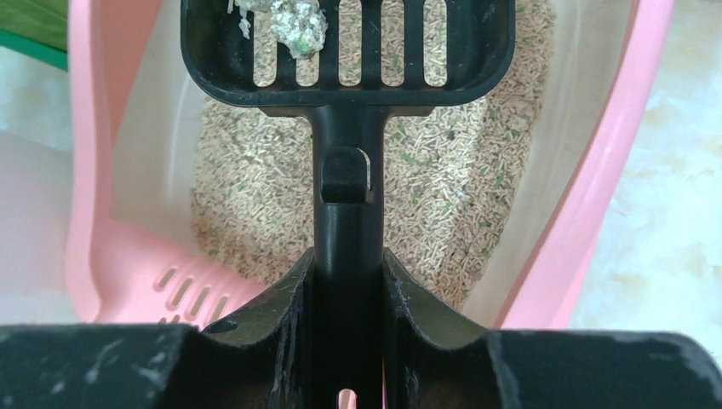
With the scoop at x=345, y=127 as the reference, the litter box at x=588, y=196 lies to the right in the picture.
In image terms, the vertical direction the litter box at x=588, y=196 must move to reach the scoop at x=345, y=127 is up.
